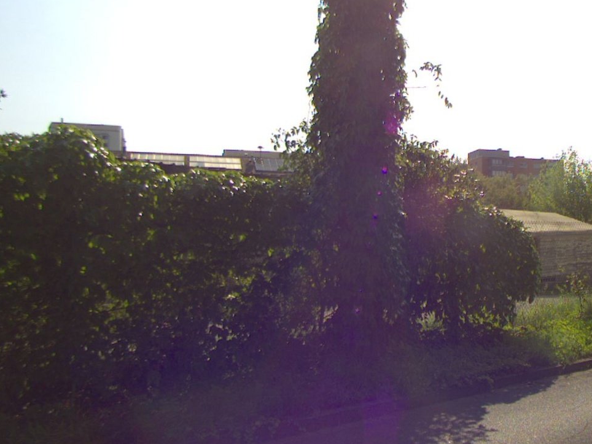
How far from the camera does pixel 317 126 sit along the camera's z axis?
22.5ft

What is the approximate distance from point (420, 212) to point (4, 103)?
15.9 ft

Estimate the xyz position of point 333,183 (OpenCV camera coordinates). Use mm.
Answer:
(423, -392, 6630)

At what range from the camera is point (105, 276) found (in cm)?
542

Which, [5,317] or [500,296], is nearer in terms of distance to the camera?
[5,317]

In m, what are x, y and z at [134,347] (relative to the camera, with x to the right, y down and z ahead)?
(-1.43, 1.08, 5.61)

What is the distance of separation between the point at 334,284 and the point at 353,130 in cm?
166

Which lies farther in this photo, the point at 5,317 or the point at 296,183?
the point at 296,183

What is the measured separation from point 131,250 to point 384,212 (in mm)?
2627

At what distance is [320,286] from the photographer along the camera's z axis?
295 inches

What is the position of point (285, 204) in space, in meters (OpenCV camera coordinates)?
(-0.10, -0.19, 7.04)

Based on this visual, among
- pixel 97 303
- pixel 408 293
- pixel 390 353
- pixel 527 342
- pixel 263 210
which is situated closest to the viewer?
pixel 97 303

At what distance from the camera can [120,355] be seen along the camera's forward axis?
562 cm

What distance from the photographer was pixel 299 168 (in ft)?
24.4

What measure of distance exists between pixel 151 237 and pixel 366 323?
238cm

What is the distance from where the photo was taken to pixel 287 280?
7045 millimetres

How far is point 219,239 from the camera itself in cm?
628

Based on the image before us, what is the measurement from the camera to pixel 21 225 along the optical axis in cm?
517

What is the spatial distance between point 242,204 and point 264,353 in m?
1.51

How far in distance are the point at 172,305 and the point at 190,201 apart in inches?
38.5

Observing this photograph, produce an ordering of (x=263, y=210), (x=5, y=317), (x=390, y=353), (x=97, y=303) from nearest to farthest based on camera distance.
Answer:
(x=5, y=317) → (x=97, y=303) → (x=263, y=210) → (x=390, y=353)

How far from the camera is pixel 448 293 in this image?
8.11 m
